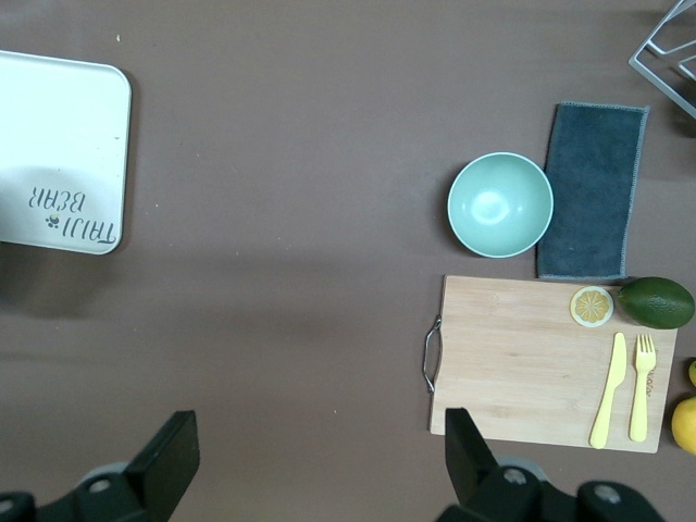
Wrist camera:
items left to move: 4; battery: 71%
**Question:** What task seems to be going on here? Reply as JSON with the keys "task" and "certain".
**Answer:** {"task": "handling or arranging kitchen items on a table", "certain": false}

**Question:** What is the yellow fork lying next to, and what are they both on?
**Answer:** The yellow fork is next to a yellow knife, and both are on the wooden board.

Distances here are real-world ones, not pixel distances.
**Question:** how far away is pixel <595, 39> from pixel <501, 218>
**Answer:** 10.4in

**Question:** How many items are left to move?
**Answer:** There are 4 items left to move.

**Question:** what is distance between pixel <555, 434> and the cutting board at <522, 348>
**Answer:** 5.5in

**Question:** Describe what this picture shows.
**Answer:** A robot's dark grippers reach over a grey-brown table set with kitchen items, including a teal bowl, a dark blue cloth, a white tray and a wooden board holding fruit and cutlery.

